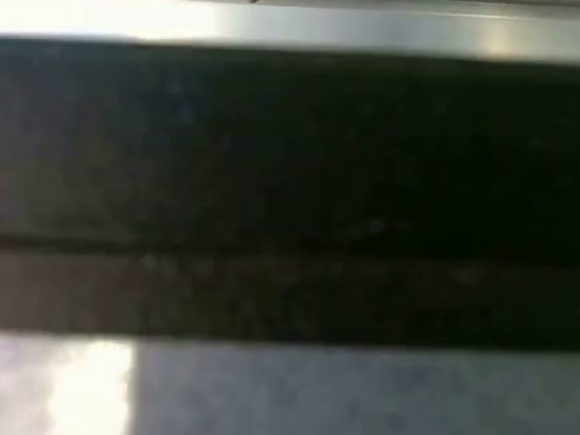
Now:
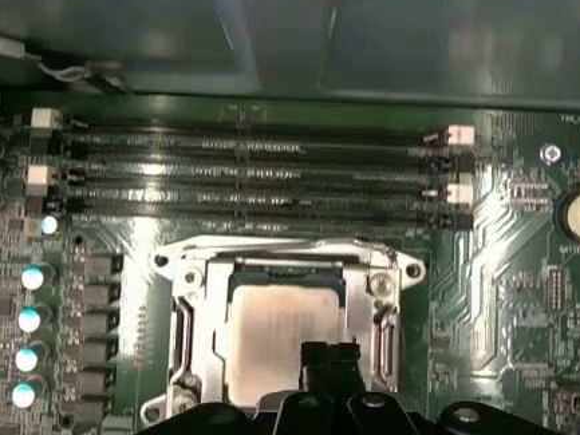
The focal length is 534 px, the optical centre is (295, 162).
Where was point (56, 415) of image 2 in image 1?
out of view
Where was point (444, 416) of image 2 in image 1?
on the gripper
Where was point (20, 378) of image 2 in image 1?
out of view
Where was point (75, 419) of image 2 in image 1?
out of view
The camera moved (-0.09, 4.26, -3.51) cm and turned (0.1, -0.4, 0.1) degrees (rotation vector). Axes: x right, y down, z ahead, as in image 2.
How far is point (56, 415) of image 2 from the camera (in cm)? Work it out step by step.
Same point in image 1: out of view, so can't triangulate
Estimated depth: about 19.3 cm
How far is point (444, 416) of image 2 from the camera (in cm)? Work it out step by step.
Same point in image 1: it moves with the camera, so can't triangulate
Estimated depth: about 11.0 cm
